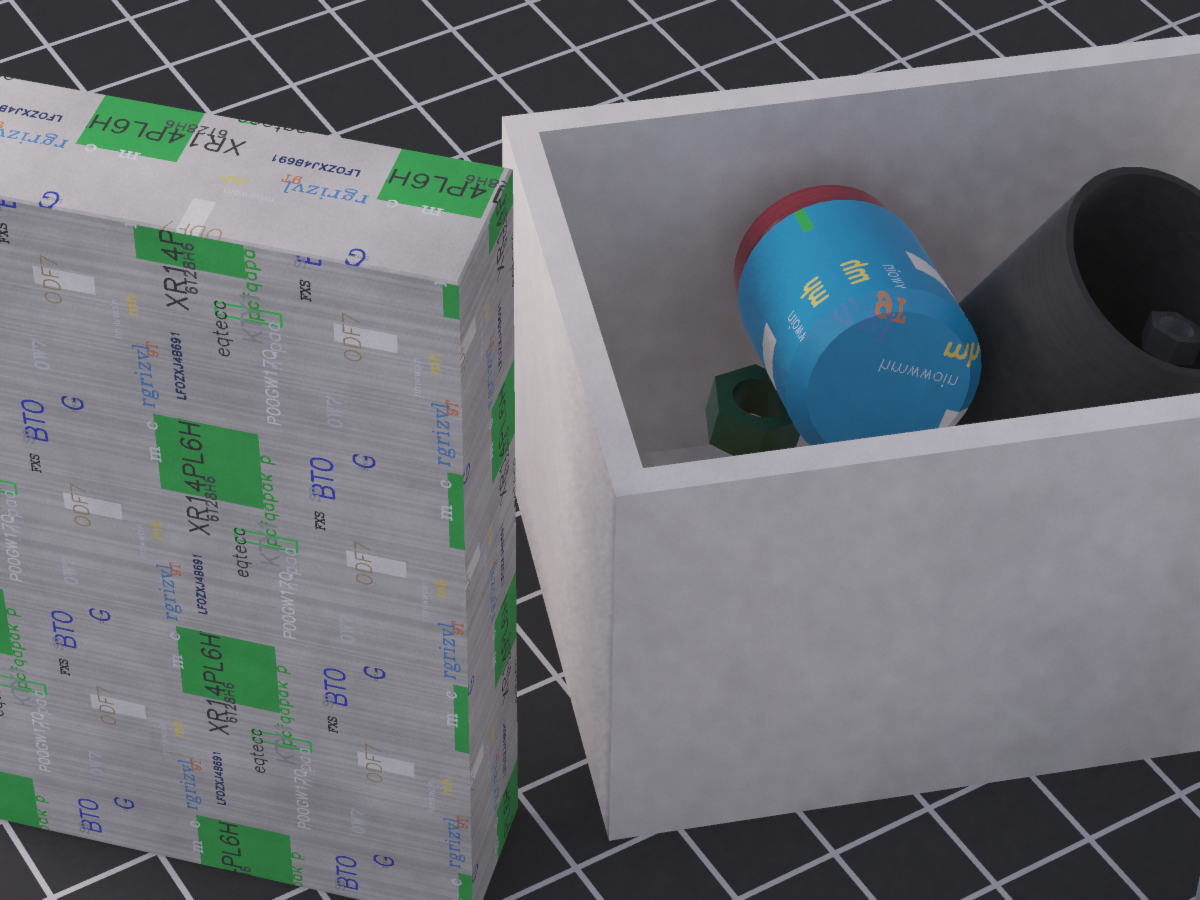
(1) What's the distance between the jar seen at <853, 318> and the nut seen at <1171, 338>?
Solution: About 0.4 feet
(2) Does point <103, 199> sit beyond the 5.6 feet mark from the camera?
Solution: No
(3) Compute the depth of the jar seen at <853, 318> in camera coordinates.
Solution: About 3.9 feet
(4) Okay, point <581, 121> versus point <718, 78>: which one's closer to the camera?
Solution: Point <581, 121>
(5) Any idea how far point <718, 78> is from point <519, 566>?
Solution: About 1.0 feet
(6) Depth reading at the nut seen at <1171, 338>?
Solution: About 4.0 feet
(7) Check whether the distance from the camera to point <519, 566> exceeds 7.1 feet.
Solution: No
